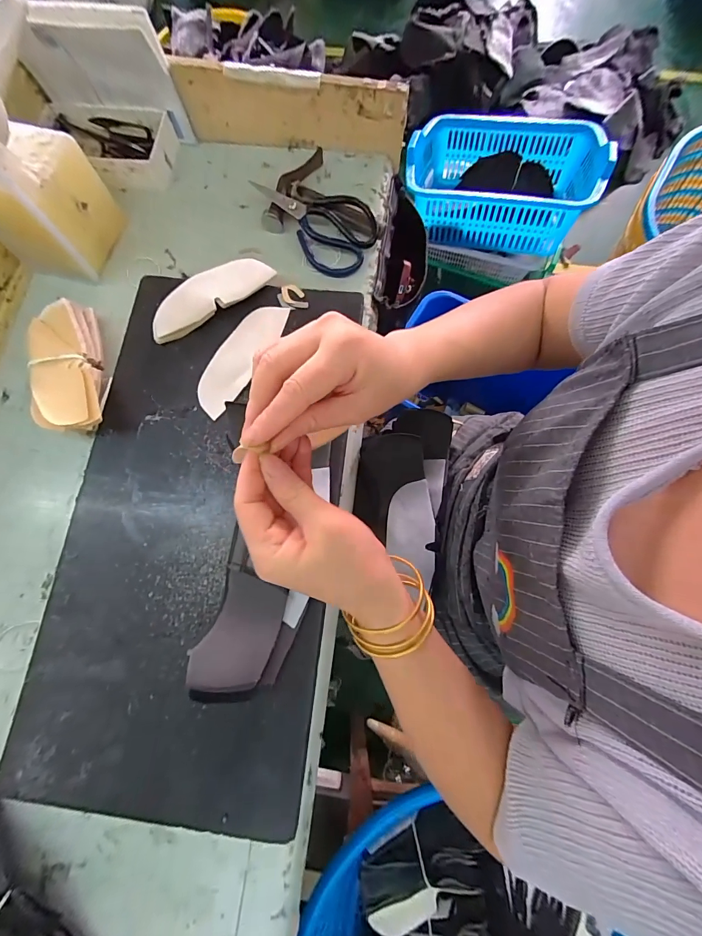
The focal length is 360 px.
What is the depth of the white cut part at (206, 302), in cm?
46.0
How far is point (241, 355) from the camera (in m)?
0.446
